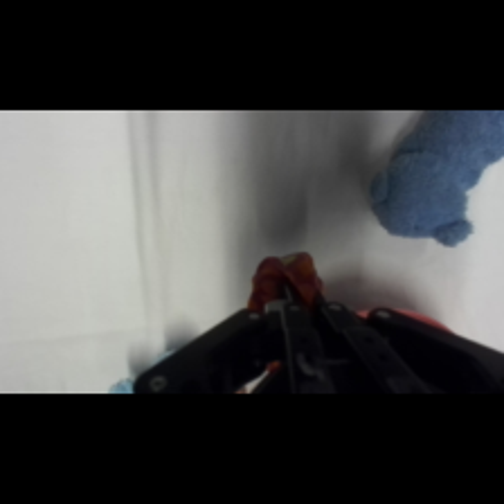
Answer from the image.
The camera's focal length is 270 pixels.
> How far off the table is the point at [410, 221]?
~6.6 cm
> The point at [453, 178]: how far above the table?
~5.2 cm
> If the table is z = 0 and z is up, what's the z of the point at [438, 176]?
~5.8 cm
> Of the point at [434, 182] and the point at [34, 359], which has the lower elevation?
The point at [34, 359]
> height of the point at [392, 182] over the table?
~5.6 cm
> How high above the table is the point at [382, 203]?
~5.6 cm
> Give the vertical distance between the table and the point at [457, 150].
~4.8 cm
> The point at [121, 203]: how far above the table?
~0.0 cm
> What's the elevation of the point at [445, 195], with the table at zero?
~6.6 cm
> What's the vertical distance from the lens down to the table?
~28.8 cm
